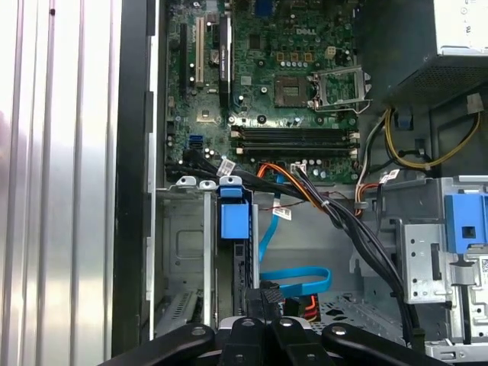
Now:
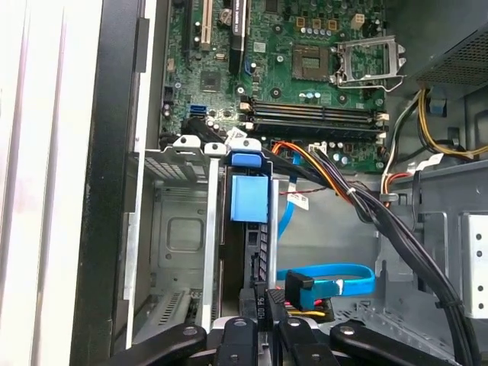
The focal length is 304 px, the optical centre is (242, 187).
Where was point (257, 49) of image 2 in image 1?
[244, 83]
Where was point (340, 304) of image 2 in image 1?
[326, 297]
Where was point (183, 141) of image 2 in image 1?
[183, 181]
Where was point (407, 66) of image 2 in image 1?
[372, 92]
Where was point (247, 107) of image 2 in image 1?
[237, 134]
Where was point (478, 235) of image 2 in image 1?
[412, 240]
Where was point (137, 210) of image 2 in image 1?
[152, 234]
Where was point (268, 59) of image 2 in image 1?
[254, 91]
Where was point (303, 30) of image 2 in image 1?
[282, 63]
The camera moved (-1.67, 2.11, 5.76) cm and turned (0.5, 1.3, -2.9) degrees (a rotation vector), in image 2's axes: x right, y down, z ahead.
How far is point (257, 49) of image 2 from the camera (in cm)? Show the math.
Match in image 1: (244, 83)
Lens distortion: small
With the camera's turn undone = (244, 83) rotated by (-0.5, -1.3, 2.9) degrees = (242, 86)
Parallax in y = 86 − 49 = 37 px
Pixels from centre = 86 − 187 = -101 px
Depth = (focal length × move down − pixels from centre × move ahead) ÷ parallax = (304 × 2.11 − (-101) × 5.76) ÷ 37 = (641.44 − (-581.76)) ÷ 37 = 1223.2 ÷ 37 = 33.1 cm
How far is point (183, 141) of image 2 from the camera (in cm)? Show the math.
Match in image 1: (183, 181)
Lens distortion: small
With the camera's turn undone = (183, 181) rotated by (-0.5, -1.3, 2.9) degrees = (176, 180)
Parallax in y = 180 − 141 = 39 px
Pixels from centre = 180 − 187 = -7 px
Depth = (focal length × move down − pixels from centre × move ahead) ÷ parallax = (304 × 2.11 − (-7) × 5.76) ÷ 39 = (641.44 − (-40.32)) ÷ 39 = 681.76 ÷ 39 = 17.5 cm
